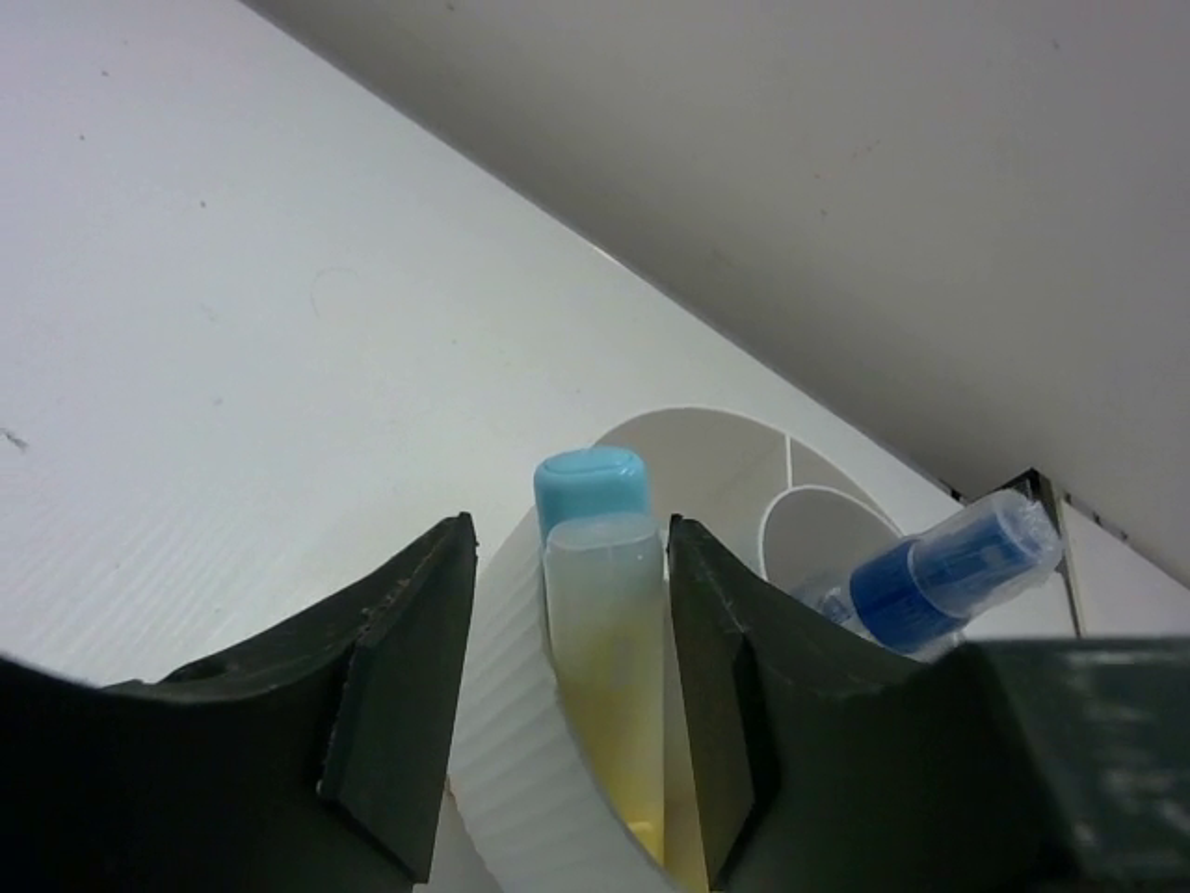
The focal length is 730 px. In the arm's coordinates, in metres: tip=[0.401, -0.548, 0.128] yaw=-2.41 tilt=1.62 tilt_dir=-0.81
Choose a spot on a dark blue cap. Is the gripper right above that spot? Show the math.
Dark blue cap: pixel (930, 575)
Going straight down, the gripper lands at: (569, 537)
Offset right in the image ≈ 0.074 m
Offset up in the image ≈ -0.002 m
Image right, in the arm's axes = (cos(yaw), sin(yaw)) = (cos(-2.41), sin(-2.41)) = (-0.744, -0.668)
Image up, in the arm's axes = (-sin(yaw), cos(yaw)) = (0.668, -0.744)
Move = offset right × image right + offset up × image up = 0.074 × (-0.744, -0.668) + (-0.002) × (0.668, -0.744) = (-0.056, -0.048) m
New position = tip + move = (0.401, -0.548) + (-0.056, -0.048) = (0.345, -0.596) m
Length of the move = √((-0.056)² + (-0.048)²) = 0.074 m
Lined up (within 0.02 m)? 0.074 ≥ 0.02, so no
